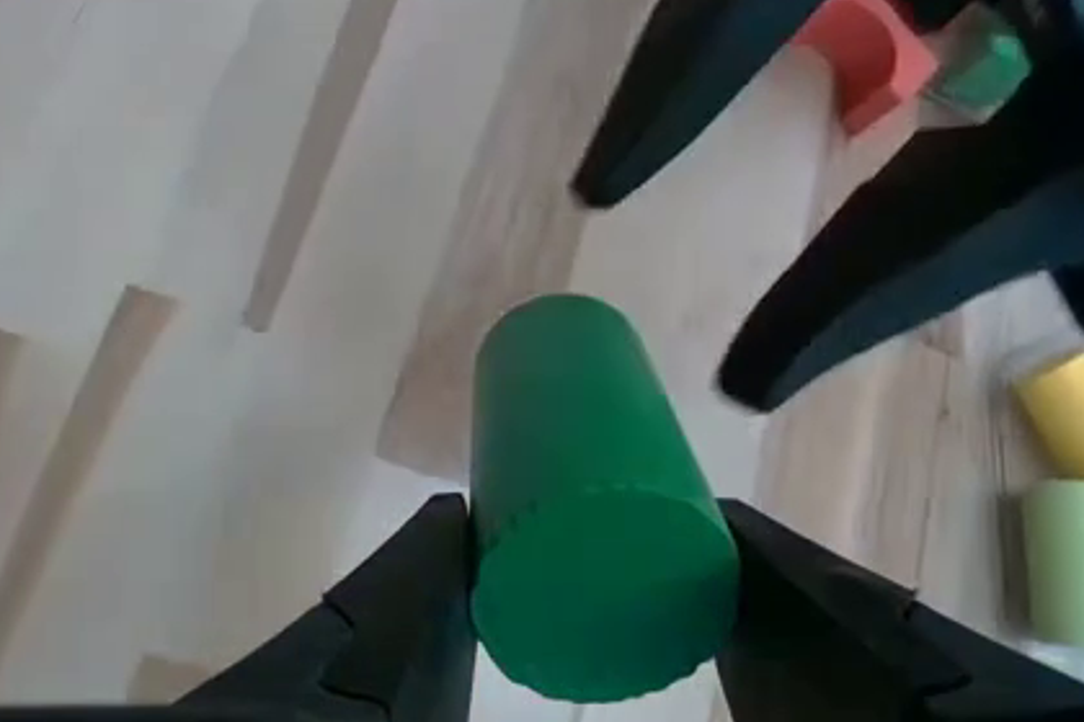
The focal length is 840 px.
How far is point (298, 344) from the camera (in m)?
0.264
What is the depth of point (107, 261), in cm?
25.2
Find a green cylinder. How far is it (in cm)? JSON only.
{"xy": [607, 568], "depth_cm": 8.8}
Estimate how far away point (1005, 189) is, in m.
0.127
